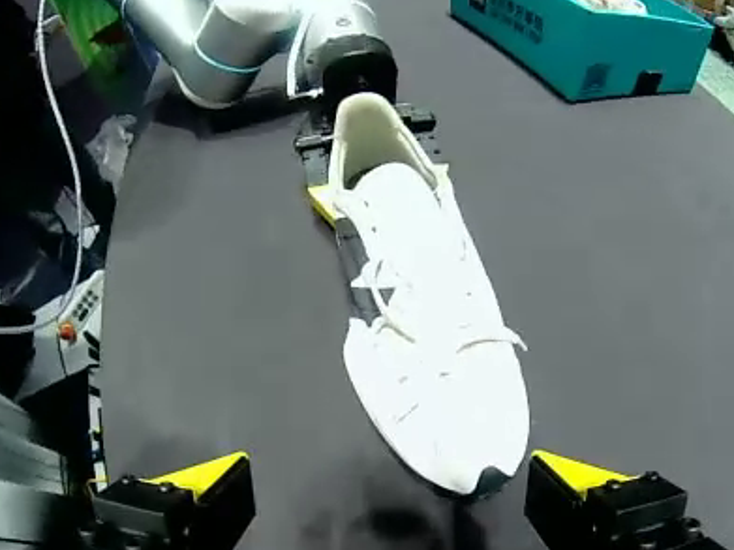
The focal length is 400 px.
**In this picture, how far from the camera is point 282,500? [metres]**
Roughly 0.246 m.

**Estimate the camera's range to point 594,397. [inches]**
I'd say 9.8 in.

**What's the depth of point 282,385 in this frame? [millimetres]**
It's about 294 mm away.

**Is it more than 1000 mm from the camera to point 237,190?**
no

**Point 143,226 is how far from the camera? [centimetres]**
42.8 cm or so.

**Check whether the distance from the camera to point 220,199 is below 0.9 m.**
yes

